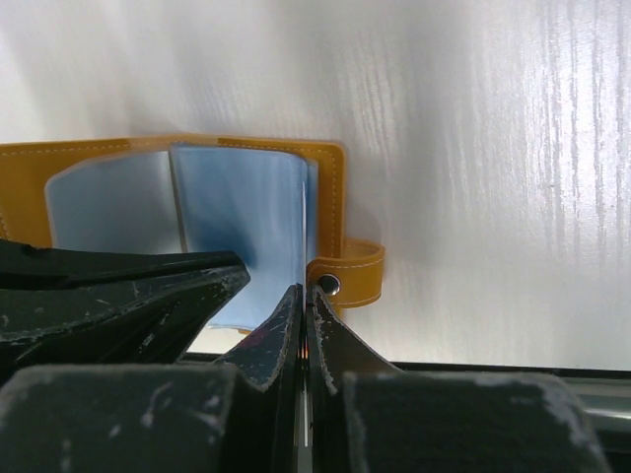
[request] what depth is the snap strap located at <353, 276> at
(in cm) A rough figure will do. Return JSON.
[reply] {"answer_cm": 16}
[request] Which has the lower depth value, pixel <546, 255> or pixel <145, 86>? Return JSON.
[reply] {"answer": "pixel <546, 255>"}
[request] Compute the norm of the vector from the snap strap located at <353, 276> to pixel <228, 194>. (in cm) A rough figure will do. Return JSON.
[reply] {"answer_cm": 6}
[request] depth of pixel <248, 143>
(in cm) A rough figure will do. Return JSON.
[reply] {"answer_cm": 17}
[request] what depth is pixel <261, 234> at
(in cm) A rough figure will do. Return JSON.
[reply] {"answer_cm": 17}
